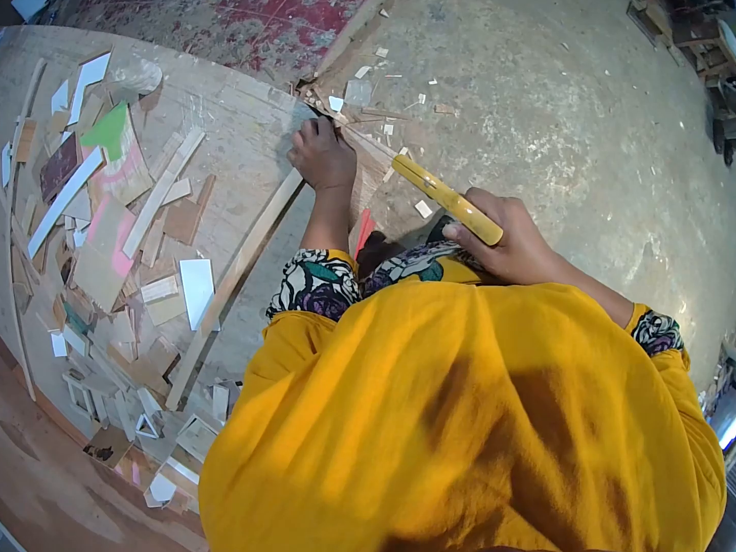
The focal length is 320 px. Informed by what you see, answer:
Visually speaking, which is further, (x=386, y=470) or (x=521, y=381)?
(x=521, y=381)

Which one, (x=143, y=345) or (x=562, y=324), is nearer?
(x=562, y=324)

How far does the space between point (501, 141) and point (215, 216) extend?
3.687ft

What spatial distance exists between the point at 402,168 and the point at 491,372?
0.222m

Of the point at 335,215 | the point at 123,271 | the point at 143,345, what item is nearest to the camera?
the point at 335,215

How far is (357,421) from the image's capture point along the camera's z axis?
7.36 inches

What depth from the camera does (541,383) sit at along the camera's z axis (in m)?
0.177

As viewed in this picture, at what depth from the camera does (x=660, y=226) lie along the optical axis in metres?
1.235

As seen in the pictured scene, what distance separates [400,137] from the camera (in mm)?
1142

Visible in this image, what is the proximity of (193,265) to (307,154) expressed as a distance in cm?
28.9

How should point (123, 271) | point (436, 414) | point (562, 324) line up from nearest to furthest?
point (436, 414)
point (562, 324)
point (123, 271)

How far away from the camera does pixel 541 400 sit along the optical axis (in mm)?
167

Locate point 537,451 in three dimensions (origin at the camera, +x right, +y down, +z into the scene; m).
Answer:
(0.096, 0.098, 0.139)

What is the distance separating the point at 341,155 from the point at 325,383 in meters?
0.339

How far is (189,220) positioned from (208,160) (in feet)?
0.368

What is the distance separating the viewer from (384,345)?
0.230 meters

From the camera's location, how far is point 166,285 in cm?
51.3

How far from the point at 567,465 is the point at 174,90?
74.0cm

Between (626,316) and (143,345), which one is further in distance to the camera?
(143,345)

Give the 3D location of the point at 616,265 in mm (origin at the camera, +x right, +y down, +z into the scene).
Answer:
(1299, -70, 1274)

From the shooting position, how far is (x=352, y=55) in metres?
1.052

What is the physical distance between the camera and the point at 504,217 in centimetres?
26.2

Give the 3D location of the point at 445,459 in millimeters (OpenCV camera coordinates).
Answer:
(44, 104, 154)
